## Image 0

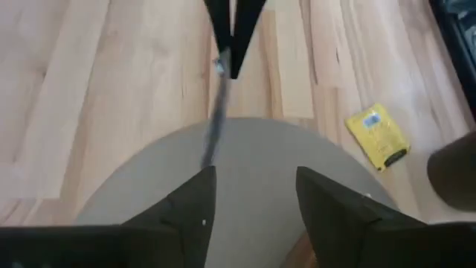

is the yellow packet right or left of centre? right
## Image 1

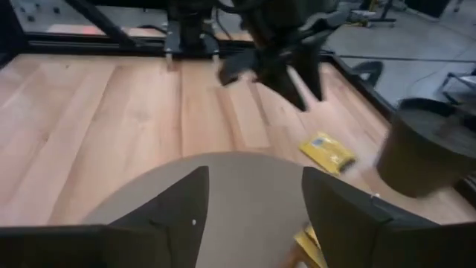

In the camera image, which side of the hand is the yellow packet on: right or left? right
